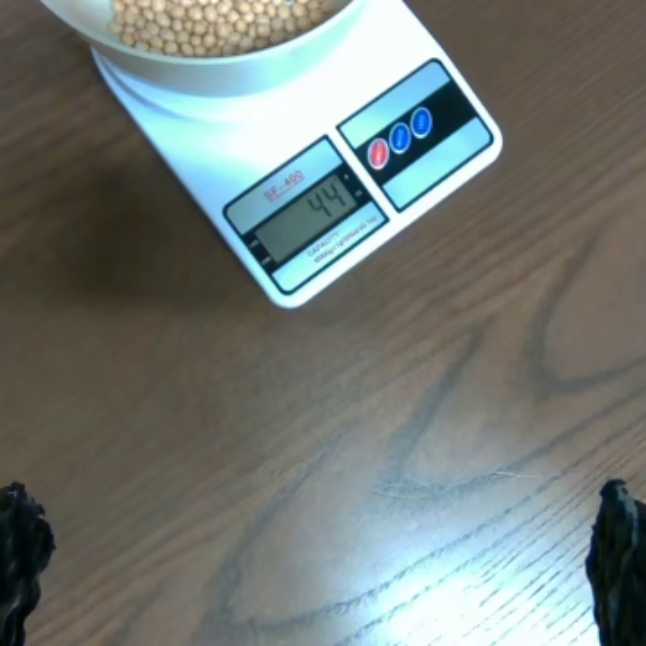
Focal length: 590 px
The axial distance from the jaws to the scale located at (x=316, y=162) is 23.3 centimeters.
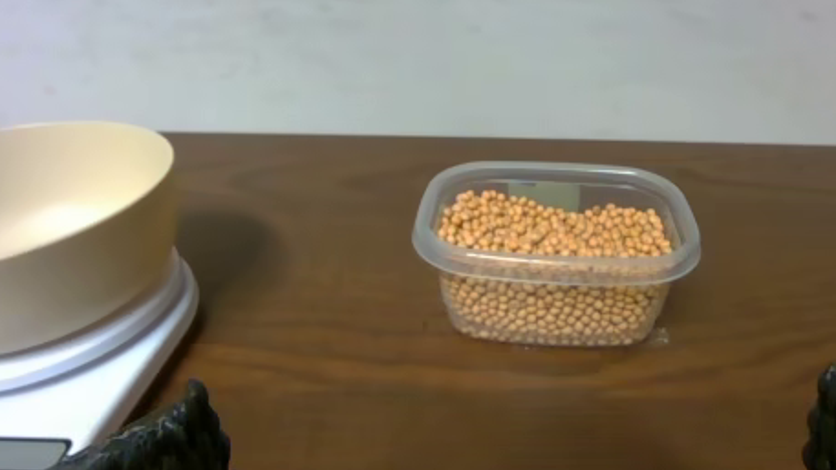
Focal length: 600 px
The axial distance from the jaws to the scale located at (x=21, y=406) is 14.8 centimeters.
